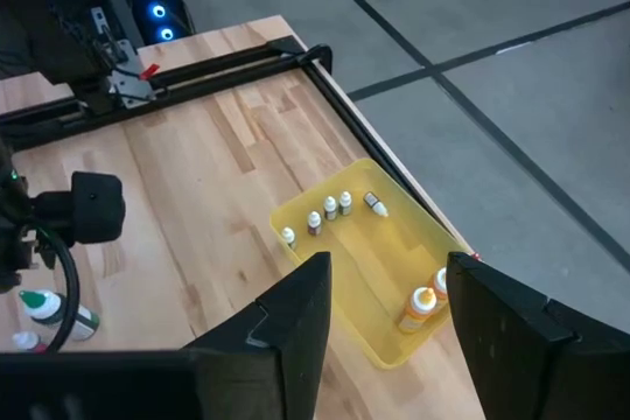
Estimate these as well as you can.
**need to line up on the green cap at pixel column 32, row 298, how much each way
(Unit: meters)**
0.343 m left and 0.165 m down.

**What's the remaining forward stroke to the green cap at pixel column 32, row 298 in meters?**
0.227 m.

